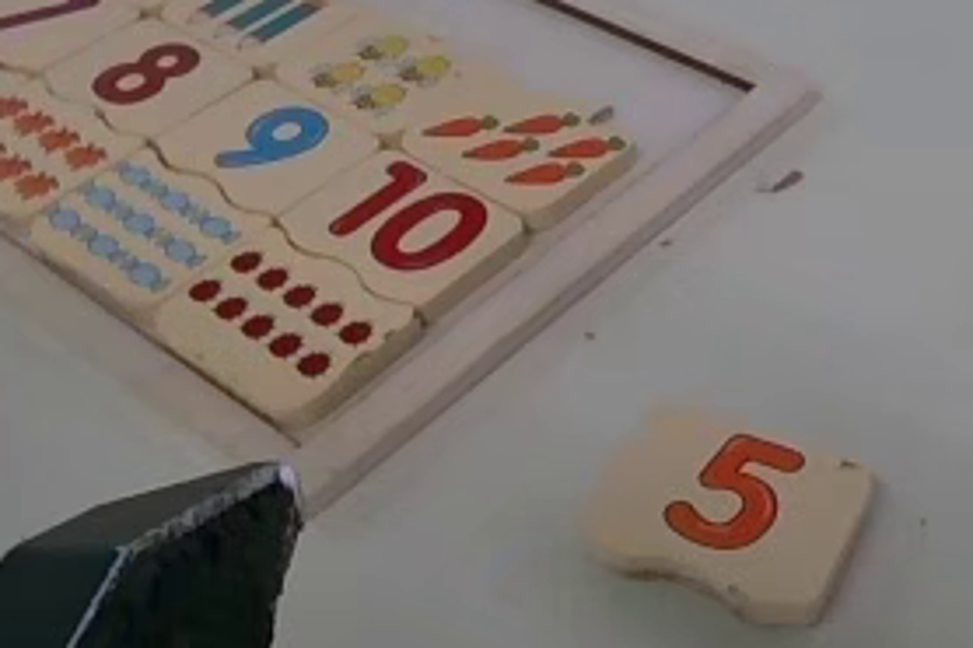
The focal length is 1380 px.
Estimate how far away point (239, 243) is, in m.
0.232
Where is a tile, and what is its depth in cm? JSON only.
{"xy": [712, 506], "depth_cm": 19.1}
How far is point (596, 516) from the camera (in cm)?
19.1
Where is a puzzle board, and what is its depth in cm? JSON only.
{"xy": [292, 148], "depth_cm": 24.9}
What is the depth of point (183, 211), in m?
0.239
